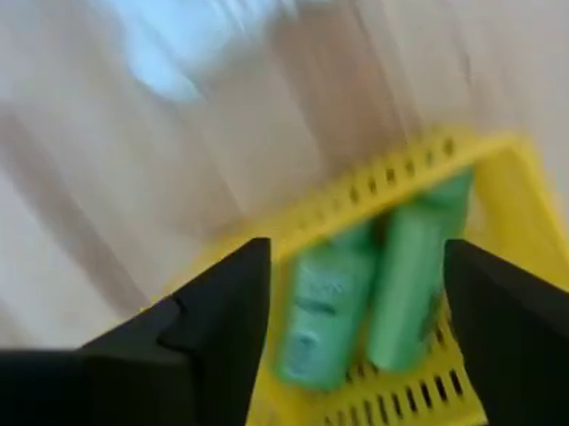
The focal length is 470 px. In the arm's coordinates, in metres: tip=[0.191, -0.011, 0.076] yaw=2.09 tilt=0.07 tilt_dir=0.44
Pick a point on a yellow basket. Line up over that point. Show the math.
Yellow basket: at (420, 400)
Spot straight below the gripper: (342, 128)
Error right in the picture ≈ 0.036 m
Error up in the picture ≈ -0.112 m
Picture right, in the arm's axes = (cos(yaw), sin(yaw)) = (cos(2.09), sin(2.09)) = (-0.496, 0.868)
Picture up, in the arm's axes = (-sin(yaw), cos(yaw)) = (-0.868, -0.496)
Move = error right × picture right + error up × picture up = 0.036 × (-0.496, 0.868) + (-0.112) × (-0.868, -0.496) = (0.079, 0.087) m
Goal = tip + move = (0.191, -0.011) + (0.079, 0.087) = (0.270, 0.076) m
Length of the move = √(0.079² + 0.087²) = 0.118 m
Lined up before moving (within 0.02 m)? 0.118 ≥ 0.02, so no
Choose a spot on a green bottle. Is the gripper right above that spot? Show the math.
Green bottle: at (334, 275)
Spot straight below the gripper: (342, 128)
Error right in the picture ≈ -0.003 m
Error up in the picture ≈ -0.046 m
Picture right, in the arm's axes = (cos(yaw), sin(yaw)) = (cos(2.09), sin(2.09)) = (-0.496, 0.868)
Picture up, in the arm's axes = (-sin(yaw), cos(yaw)) = (-0.868, -0.496)
Move = error right × picture right + error up × picture up = -0.003 × (-0.496, 0.868) + (-0.046) × (-0.868, -0.496) = (0.041, 0.020) m
Goal = tip + move = (0.191, -0.011) + (0.041, 0.020) = (0.232, 0.009) m
Length of the move = √(0.041² + 0.020²) = 0.046 m
Lined up (within 0.02 m)? 0.046 ≥ 0.02, so no
